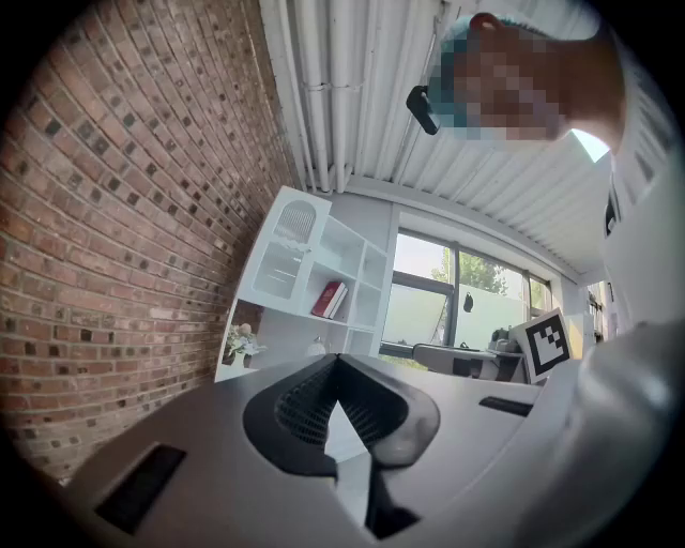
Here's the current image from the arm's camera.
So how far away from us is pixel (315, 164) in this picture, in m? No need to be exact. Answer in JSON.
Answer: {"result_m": 1.3}
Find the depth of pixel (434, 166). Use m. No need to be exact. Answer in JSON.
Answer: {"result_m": 1.4}
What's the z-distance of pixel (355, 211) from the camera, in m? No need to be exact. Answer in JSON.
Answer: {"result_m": 1.8}
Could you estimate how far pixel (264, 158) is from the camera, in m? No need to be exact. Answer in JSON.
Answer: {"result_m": 0.9}
